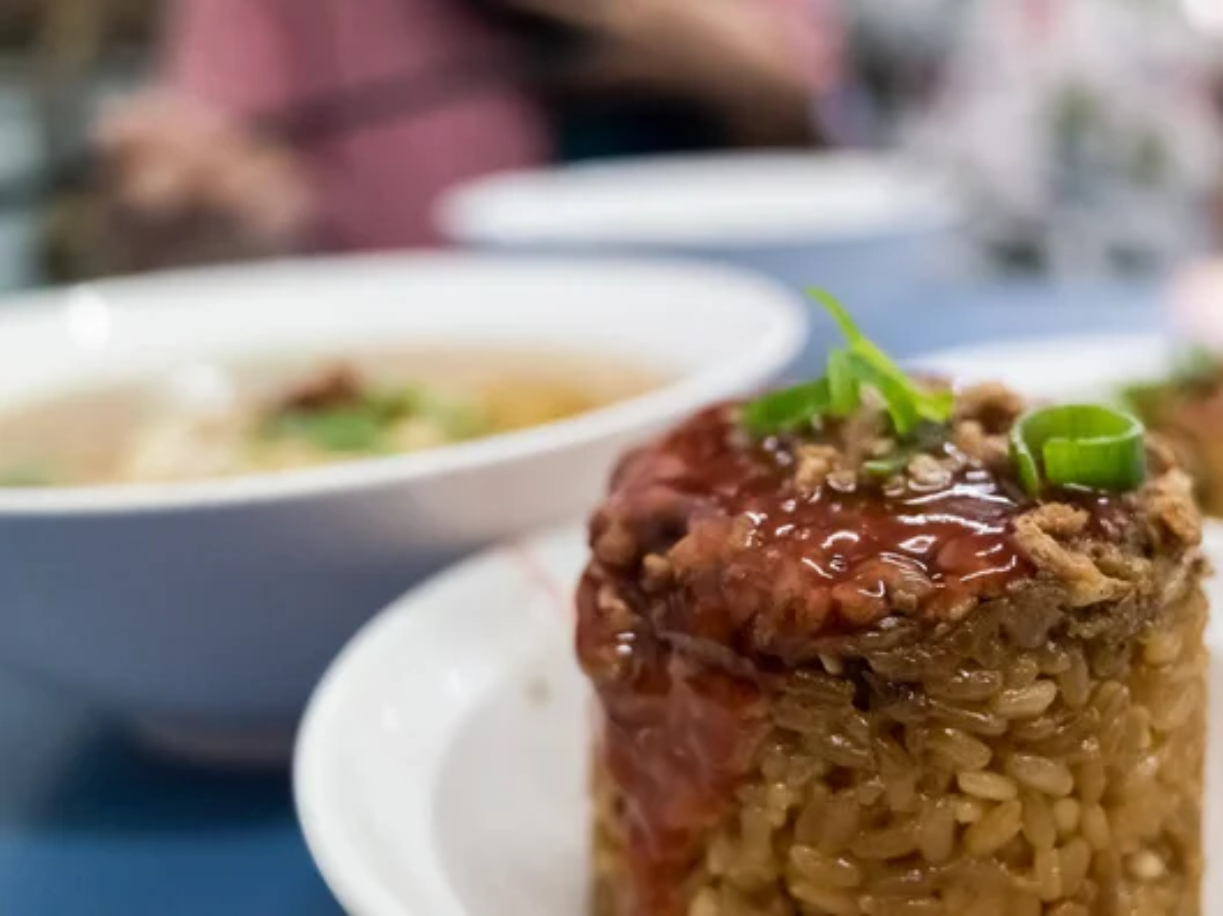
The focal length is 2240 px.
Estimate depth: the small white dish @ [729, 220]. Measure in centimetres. About 56.6cm
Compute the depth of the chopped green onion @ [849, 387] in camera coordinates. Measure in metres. About 0.268m
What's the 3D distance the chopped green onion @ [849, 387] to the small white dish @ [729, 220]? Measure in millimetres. About 303mm
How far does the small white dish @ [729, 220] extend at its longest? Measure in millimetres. About 125mm
